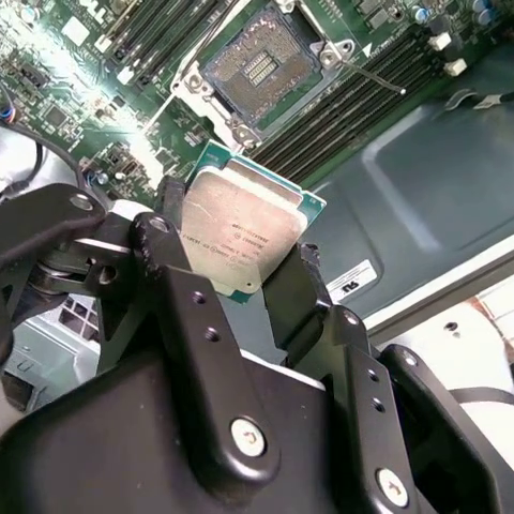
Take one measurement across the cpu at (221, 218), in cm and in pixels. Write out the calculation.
True size ≈ 4.2 cm
Opposite edges: (183, 197), (287, 254)
Size in pixels = √((287 − 183)² + (254 − 197)²) = 119 px
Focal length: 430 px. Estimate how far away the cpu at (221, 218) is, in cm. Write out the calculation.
Depth = focal length × true size ÷ size in pixels = 430 × 4.2 ÷ 119 = 15.2 cm
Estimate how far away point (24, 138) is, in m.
0.31
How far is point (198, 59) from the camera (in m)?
0.27
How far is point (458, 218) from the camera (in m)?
0.21
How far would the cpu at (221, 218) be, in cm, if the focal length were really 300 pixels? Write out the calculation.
Depth = focal length × true size ÷ size in pixels = 300 × 4.2 ÷ 119 = 10.6 cm
